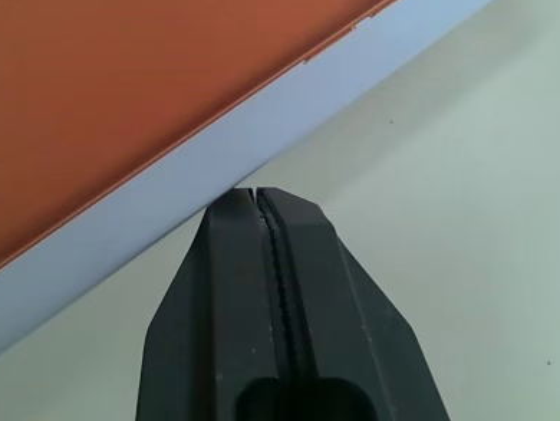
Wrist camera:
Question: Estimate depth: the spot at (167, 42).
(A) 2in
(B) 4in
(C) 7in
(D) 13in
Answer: (B) 4in

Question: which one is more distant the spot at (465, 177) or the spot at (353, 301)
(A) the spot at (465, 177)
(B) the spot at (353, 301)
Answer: (A) the spot at (465, 177)

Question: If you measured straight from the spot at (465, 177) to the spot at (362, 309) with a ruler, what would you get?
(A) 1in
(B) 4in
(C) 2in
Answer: (B) 4in

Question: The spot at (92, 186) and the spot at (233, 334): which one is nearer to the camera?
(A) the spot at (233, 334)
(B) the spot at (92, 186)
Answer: (A) the spot at (233, 334)

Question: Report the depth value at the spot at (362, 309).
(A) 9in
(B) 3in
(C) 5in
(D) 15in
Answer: (B) 3in

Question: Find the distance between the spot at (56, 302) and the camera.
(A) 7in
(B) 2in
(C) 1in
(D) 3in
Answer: (D) 3in

